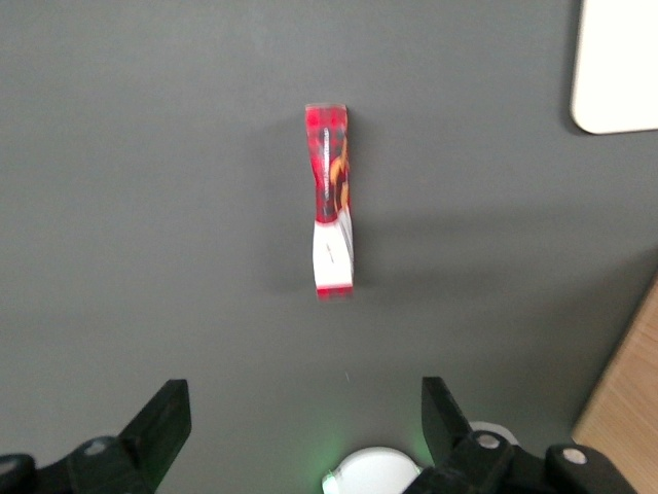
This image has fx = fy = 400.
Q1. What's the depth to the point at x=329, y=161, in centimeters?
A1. I'd say 40.1 centimeters.

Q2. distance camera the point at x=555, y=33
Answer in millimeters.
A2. The depth is 456 millimeters.

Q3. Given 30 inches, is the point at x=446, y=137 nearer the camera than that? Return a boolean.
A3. true

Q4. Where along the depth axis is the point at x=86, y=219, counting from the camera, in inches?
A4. About 20.7 inches.

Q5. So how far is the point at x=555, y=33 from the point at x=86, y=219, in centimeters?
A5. I get 62.3 centimeters.

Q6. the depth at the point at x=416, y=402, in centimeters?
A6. Approximately 62.8 centimeters.

